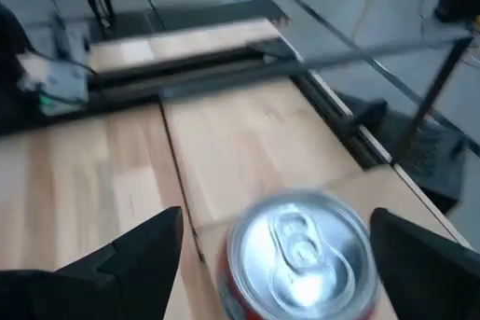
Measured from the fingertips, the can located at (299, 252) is 21 millimeters away.
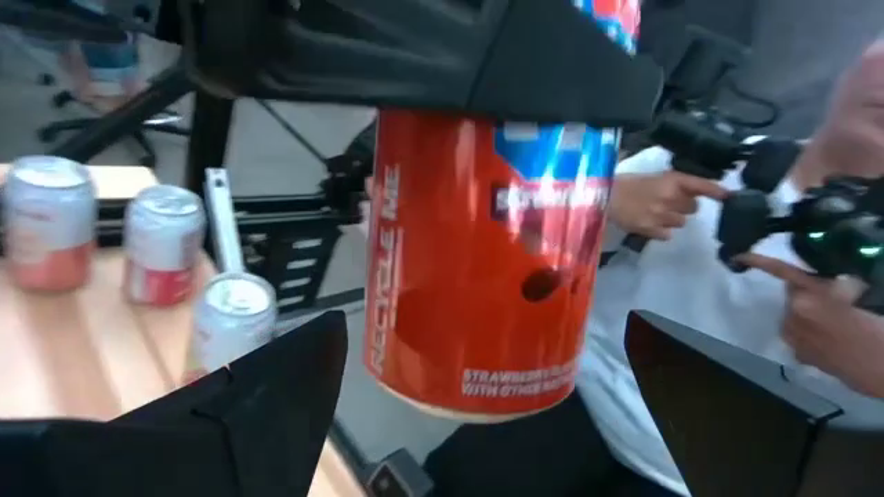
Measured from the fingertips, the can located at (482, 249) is 21 millimeters away.
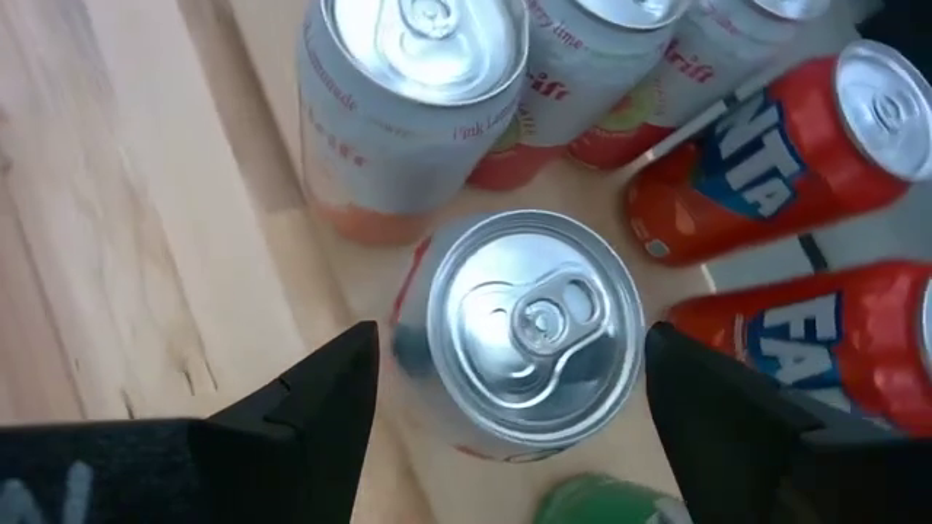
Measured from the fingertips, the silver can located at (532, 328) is 7 millimeters away.
